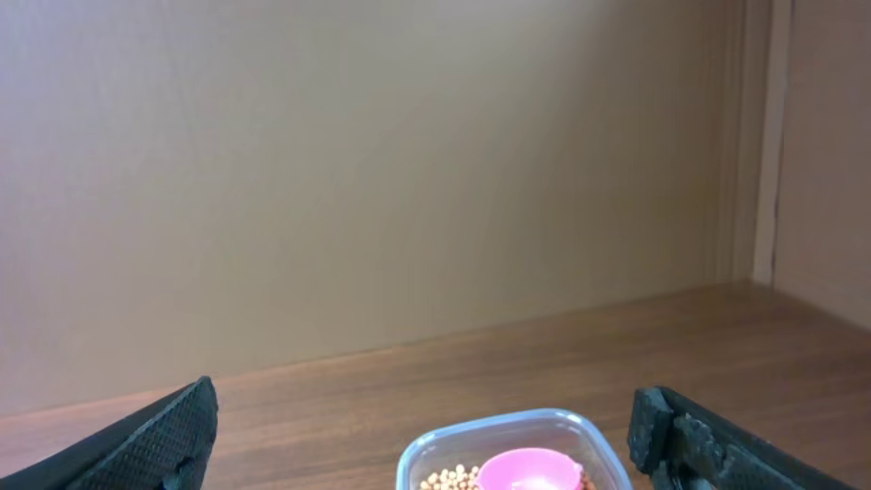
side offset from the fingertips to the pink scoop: right: 7.8 cm
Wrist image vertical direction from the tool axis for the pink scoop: down
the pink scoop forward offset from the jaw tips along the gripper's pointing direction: 16.8 cm
